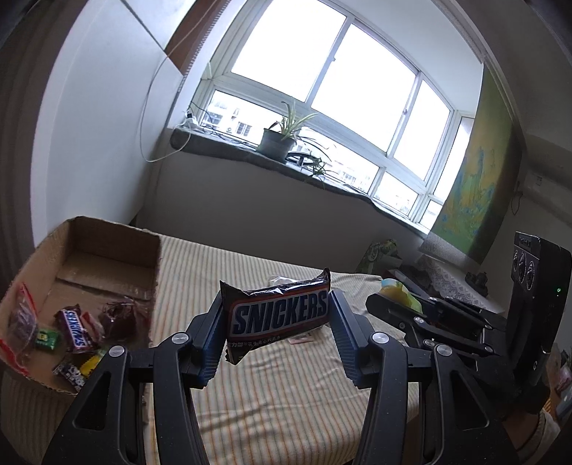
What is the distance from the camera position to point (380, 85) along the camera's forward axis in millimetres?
1517

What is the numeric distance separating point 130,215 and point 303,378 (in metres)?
0.68

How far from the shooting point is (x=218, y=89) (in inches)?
48.89

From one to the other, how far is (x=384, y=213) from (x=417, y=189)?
1361mm

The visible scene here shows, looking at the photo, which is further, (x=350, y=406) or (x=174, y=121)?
(x=174, y=121)

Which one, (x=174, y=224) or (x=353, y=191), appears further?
(x=353, y=191)

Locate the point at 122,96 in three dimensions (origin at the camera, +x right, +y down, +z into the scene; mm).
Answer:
(-293, -249, 273)

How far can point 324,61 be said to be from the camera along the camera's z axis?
4.350ft

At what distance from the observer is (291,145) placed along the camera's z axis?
0.91m

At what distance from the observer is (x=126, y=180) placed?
47.6 centimetres

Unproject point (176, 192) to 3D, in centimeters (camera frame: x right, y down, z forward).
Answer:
(-40.7, -15.1, 76.3)

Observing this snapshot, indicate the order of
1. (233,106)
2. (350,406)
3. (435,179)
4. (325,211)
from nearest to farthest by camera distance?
1. (350,406)
2. (325,211)
3. (233,106)
4. (435,179)

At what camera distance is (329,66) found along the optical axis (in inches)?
53.53

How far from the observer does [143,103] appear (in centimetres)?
38.3

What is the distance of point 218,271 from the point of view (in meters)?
0.39

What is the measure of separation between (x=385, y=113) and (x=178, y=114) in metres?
1.69

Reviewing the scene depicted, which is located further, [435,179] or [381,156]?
[435,179]

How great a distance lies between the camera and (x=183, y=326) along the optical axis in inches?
9.77

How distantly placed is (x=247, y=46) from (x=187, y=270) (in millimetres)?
1571

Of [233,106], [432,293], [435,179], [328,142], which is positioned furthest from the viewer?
[435,179]

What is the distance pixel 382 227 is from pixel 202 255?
980 mm

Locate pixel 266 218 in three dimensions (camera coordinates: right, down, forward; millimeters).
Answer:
(-78, -58, 905)

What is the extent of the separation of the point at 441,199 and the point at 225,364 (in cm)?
253.7
